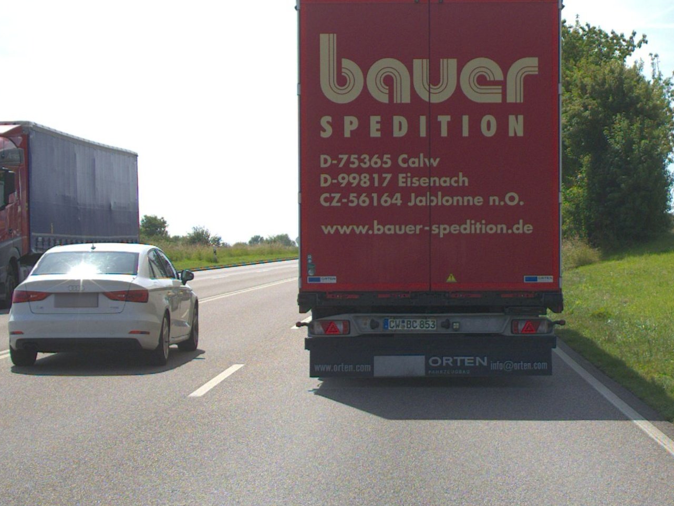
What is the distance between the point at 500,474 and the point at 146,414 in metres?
4.58

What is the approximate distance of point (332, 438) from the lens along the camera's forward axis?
13.1 metres

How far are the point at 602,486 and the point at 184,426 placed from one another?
14.4 ft

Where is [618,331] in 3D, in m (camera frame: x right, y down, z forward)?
(4.13, 1.14, 26.39)

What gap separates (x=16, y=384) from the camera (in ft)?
58.9

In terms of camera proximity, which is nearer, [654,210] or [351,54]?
[351,54]

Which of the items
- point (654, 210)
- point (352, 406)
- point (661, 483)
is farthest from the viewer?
point (654, 210)

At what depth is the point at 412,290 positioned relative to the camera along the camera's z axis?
16948 mm

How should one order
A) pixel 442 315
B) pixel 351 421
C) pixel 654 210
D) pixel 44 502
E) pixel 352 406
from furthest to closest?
1. pixel 654 210
2. pixel 442 315
3. pixel 352 406
4. pixel 351 421
5. pixel 44 502

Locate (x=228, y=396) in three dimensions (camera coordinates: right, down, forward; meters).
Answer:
(-1.00, 1.31, 16.61)

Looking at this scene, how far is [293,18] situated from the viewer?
55.5 feet

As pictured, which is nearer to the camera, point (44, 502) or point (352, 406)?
point (44, 502)

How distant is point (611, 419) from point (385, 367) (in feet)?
10.1

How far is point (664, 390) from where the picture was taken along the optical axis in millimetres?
17046

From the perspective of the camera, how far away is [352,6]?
16.9 m

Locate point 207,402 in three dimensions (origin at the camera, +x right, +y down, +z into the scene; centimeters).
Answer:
(-116, 132, 1613)

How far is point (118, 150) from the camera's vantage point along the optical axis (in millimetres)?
48479

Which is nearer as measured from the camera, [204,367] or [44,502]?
[44,502]

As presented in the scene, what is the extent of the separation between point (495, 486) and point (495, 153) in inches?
257

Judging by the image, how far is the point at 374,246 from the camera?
17.0m

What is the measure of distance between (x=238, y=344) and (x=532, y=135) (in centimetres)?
844

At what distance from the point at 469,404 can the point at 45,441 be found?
4594mm

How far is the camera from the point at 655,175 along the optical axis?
61.8 metres
